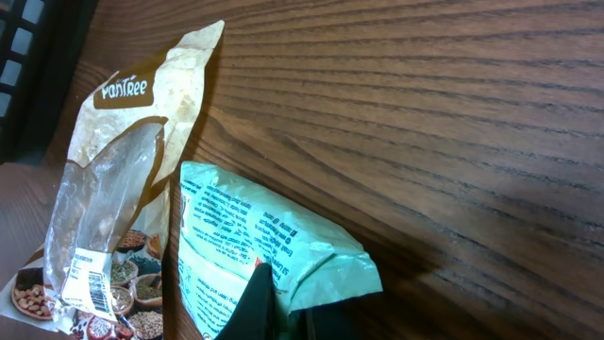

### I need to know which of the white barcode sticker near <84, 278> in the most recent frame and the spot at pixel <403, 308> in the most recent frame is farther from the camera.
white barcode sticker near <84, 278> in the most recent frame

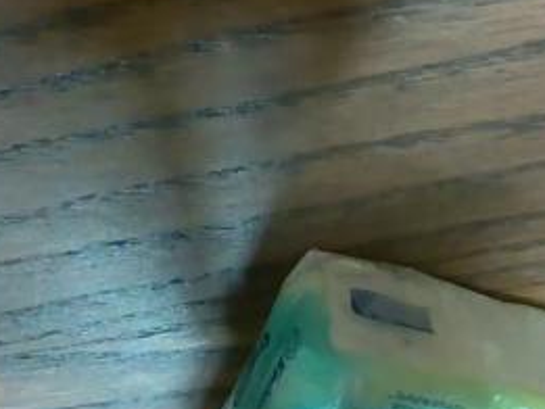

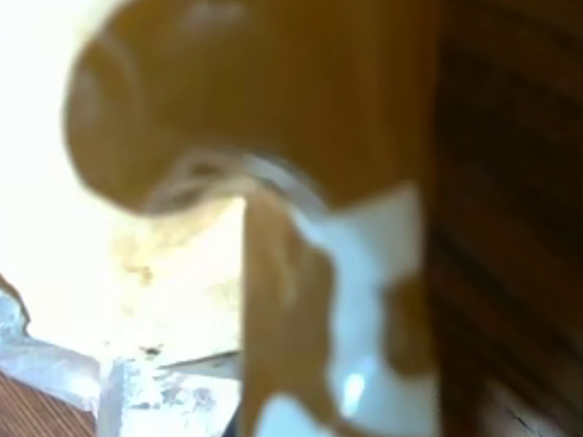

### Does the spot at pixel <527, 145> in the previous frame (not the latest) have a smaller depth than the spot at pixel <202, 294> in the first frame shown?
yes

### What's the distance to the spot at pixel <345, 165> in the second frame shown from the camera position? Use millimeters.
94

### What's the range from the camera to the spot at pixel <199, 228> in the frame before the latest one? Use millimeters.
97

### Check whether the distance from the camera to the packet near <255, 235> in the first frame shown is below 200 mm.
yes

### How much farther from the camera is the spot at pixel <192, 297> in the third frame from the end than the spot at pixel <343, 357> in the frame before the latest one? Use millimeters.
40

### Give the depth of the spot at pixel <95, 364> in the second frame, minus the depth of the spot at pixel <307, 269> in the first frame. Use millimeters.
32

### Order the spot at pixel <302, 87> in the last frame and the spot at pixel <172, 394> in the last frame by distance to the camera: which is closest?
spot at pixel <302, 87> in the last frame

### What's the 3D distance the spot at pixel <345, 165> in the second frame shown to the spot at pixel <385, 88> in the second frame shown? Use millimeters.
12

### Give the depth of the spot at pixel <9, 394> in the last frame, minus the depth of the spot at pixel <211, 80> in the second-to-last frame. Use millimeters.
135

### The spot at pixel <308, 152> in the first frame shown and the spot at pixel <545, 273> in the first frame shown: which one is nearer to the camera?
spot at pixel <545, 273> in the first frame shown

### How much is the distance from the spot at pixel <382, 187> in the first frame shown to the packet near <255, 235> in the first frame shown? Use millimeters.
55

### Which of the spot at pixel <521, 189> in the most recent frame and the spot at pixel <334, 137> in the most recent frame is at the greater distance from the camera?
spot at pixel <521, 189> in the most recent frame

